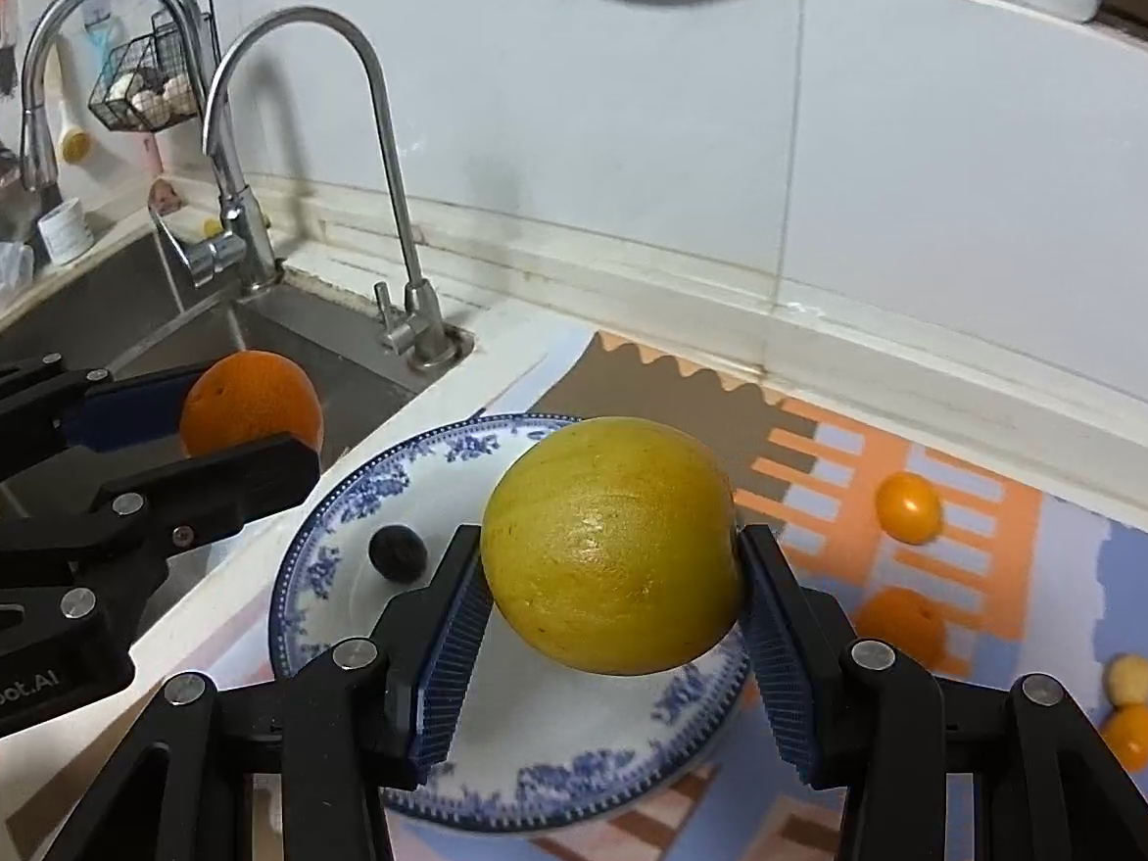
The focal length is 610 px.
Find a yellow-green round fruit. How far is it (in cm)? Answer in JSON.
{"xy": [611, 544], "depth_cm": 9.3}
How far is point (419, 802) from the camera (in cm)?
16.8
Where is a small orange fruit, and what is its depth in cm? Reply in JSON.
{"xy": [908, 506], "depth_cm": 25.9}
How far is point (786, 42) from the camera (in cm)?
27.0
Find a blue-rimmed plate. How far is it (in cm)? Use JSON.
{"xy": [563, 775], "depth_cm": 18.2}
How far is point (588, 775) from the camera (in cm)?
18.2
